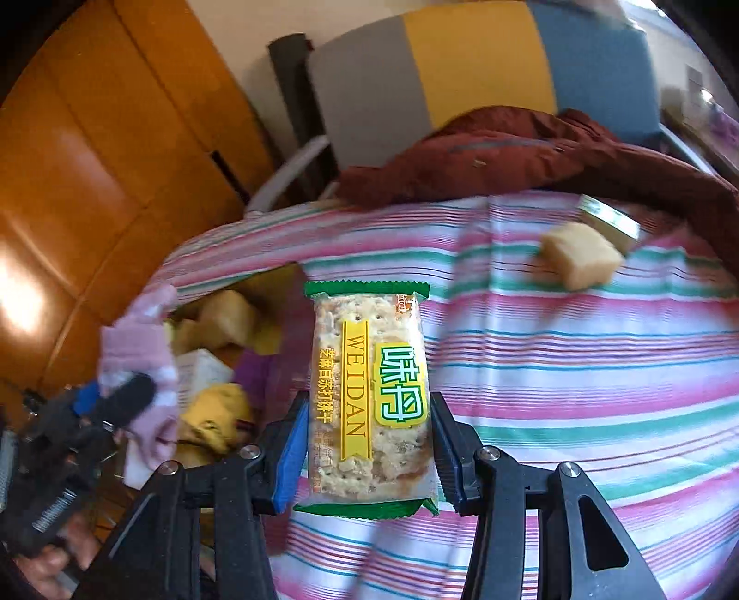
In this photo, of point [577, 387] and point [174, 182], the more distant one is point [174, 182].
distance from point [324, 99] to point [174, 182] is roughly 25 inches
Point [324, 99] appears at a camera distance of 29 inches.
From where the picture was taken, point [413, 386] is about 4 inches away.
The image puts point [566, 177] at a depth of 10 inches.
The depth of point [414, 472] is 4 inches.
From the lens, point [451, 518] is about 6 inches away.
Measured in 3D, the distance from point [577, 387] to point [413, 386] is 6 inches.
